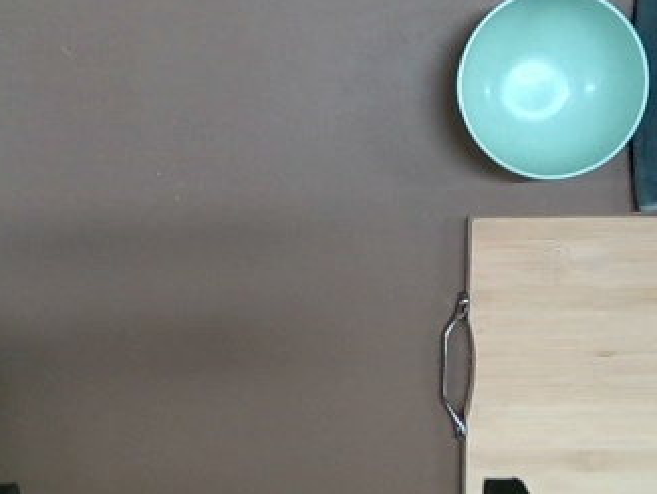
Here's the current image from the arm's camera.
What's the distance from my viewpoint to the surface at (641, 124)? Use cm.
59.5 centimeters.
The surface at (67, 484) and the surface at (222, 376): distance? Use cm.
15.7 centimeters.
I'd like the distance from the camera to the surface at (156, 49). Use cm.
58.5 centimeters.
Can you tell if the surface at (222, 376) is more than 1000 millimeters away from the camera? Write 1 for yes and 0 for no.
0
